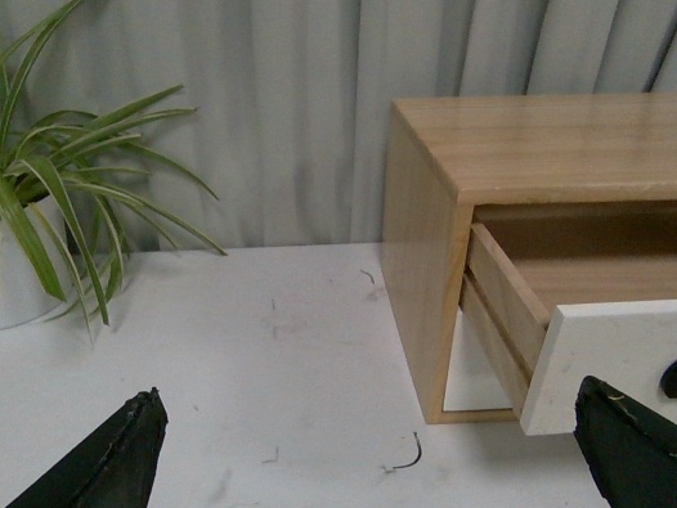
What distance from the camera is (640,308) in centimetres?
23.0

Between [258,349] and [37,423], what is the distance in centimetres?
19.9

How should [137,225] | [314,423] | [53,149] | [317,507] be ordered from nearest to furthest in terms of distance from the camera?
1. [317,507]
2. [314,423]
3. [53,149]
4. [137,225]

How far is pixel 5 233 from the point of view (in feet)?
1.489

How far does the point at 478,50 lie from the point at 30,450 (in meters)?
0.566

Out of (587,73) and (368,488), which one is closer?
(368,488)

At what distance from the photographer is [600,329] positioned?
230 millimetres

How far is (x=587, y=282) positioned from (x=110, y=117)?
492mm

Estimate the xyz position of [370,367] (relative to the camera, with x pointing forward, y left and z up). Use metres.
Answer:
(0.474, -0.029, -0.105)

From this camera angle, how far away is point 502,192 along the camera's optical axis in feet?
1.046

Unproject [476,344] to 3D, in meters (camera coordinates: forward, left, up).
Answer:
(0.371, -0.098, -0.065)

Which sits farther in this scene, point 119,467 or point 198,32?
point 198,32

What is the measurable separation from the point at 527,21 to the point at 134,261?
0.532 metres

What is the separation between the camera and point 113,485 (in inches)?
2.98

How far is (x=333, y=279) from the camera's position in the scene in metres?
0.606

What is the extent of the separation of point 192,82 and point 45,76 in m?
0.156

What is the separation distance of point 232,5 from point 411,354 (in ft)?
1.307

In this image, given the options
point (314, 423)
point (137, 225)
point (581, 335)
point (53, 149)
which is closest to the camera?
point (581, 335)

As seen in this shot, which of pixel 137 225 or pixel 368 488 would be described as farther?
pixel 137 225

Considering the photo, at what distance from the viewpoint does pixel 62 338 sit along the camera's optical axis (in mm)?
503

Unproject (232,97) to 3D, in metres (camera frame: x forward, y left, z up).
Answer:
(0.580, 0.120, 0.177)

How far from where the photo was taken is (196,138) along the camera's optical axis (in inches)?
23.32

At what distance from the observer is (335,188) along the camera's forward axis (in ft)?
2.112
